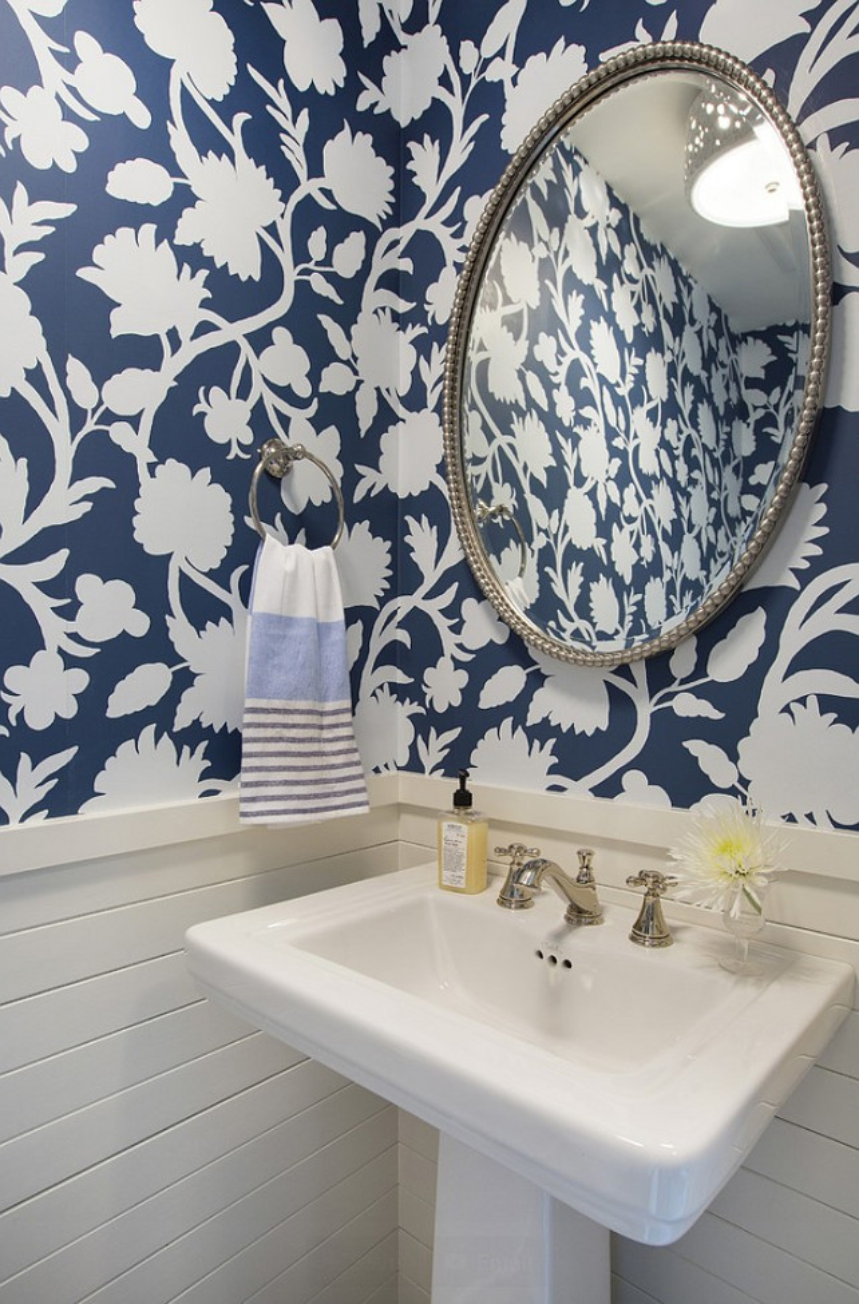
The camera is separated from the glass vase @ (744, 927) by 1.02m.
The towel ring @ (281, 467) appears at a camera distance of 1.33m.
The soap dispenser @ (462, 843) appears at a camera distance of 1.29m.
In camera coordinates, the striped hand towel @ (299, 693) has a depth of 1.29m.
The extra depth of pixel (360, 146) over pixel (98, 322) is 0.30m.
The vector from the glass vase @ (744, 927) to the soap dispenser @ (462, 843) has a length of 0.41m.
